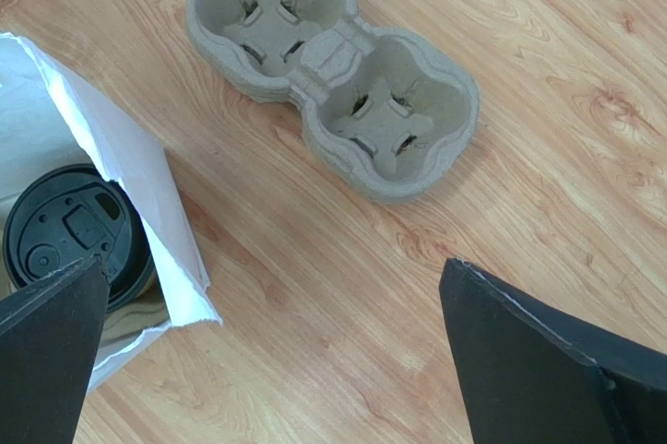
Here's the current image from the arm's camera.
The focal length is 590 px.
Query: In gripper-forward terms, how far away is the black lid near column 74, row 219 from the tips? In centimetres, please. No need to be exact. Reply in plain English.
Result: Something like 12 cm.
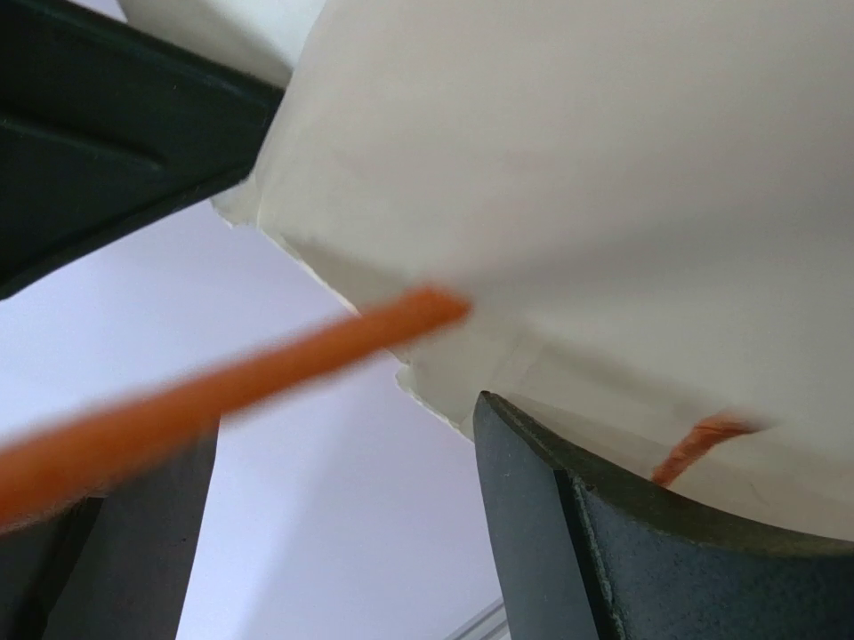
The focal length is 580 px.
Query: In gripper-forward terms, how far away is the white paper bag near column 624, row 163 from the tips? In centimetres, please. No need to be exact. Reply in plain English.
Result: Something like 3 cm.
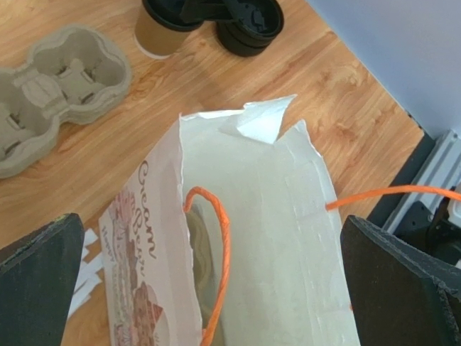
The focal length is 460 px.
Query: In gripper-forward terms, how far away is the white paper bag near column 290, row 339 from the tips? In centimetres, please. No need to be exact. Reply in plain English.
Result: Something like 6 cm.
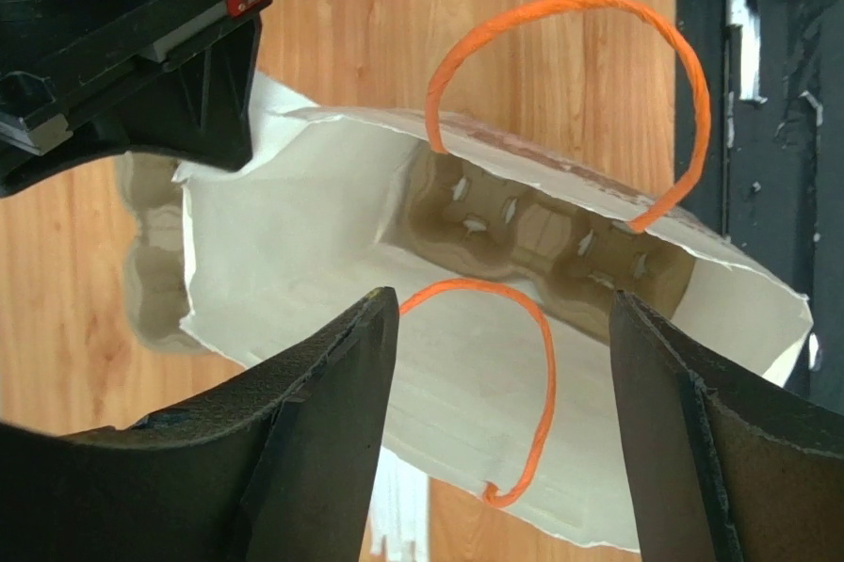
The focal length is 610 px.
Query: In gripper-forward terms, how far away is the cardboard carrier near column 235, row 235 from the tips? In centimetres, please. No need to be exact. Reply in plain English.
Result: Something like 9 cm.
